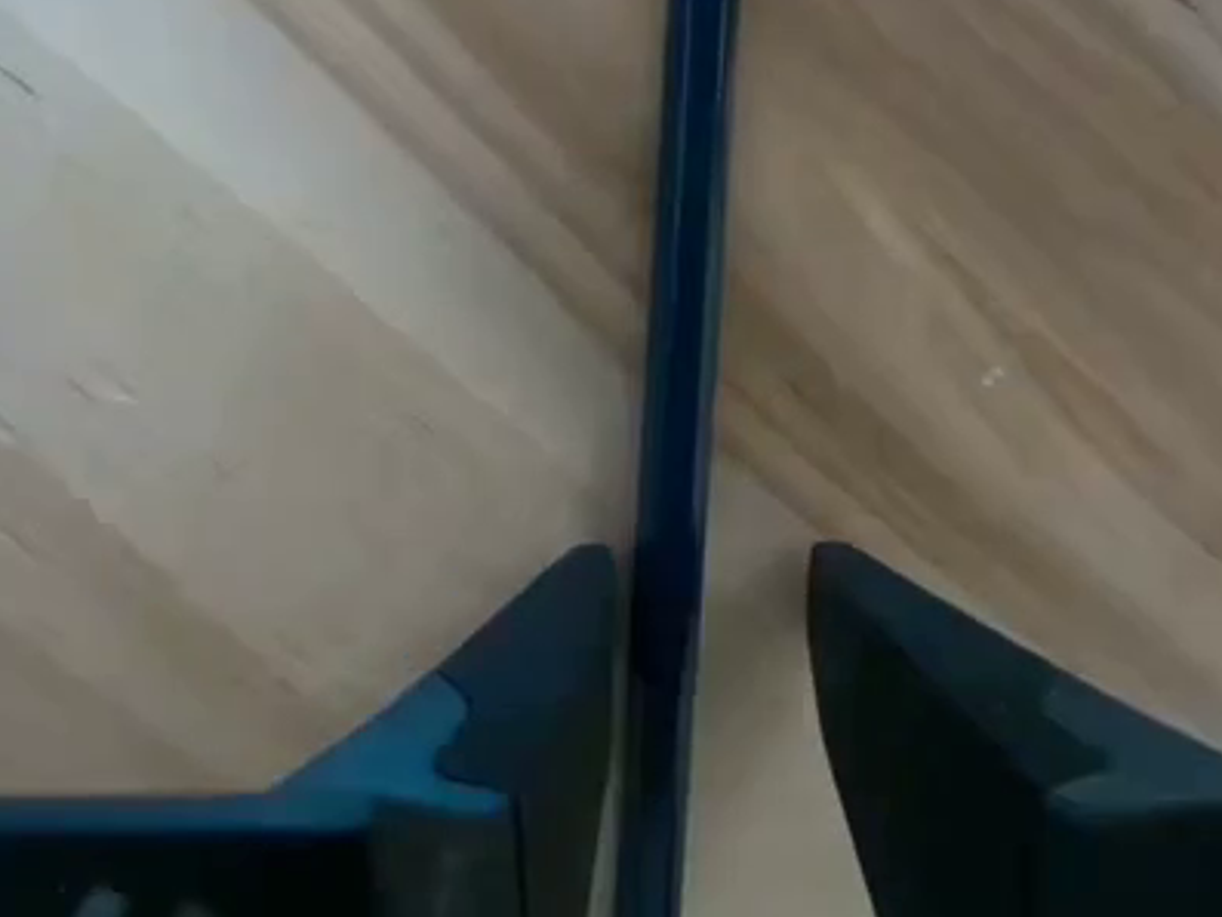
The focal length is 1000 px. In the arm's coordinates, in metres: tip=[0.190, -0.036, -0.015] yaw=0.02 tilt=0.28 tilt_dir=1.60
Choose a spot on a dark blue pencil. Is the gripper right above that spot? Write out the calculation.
Dark blue pencil: pixel (678, 226)
Where the gripper would land: (719, 578)
Gap right in the picture ≈ -0.005 m
Gap up in the picture ≈ 0.039 m
Picture right, in the arm's axes = (cos(yaw), sin(yaw)) = (cos(0.02), sin(0.02)) = (1.000, 0.020)
Picture up, in the arm's axes = (-sin(yaw), cos(yaw)) = (-0.020, 1.000)
Move = gap right × picture right + gap up × picture up = -0.005 × (1.000, 0.020) + 0.039 × (-0.020, 1.000) = (-0.006, 0.039) m
Goal = tip + move = (0.190, -0.036) + (-0.006, 0.039) = (0.184, 0.003) m
Length of the move = √((-0.006)² + 0.039²) = 0.039 m
Lined up (within 0.02 m)? 0.039 ≥ 0.02, so no
